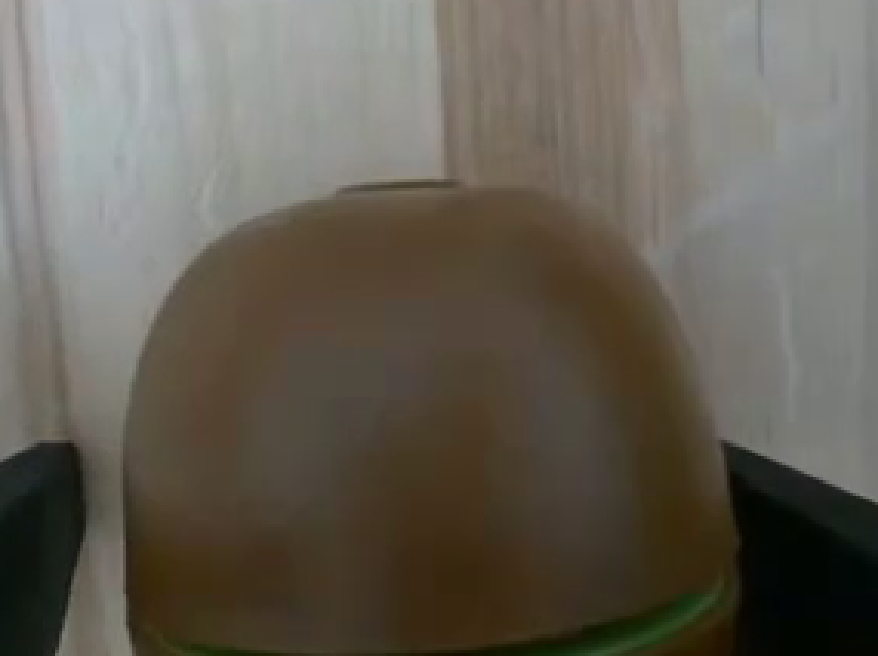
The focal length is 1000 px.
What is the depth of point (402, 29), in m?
0.104
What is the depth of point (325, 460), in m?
0.075
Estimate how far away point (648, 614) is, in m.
0.076
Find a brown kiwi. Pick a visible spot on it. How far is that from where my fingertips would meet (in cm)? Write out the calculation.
Where the fingertips would meet: pixel (387, 496), depth ≈ 11.0 cm
Brown kiwi: pixel (426, 525), depth ≈ 7.3 cm
Ahead = object depth - fingertip depth = 7.3 - 11.0 = -3.7 cm
Right of the fingertips ≈ 0.0 cm
Down from the fingertips ≈ -0.4 cm
Total distance = sqrt(ahead^2 + right^2 + down^2) = sqrt((-3.7)^2 + 0.0^2 + (-0.4)^2) = 3.7 cm
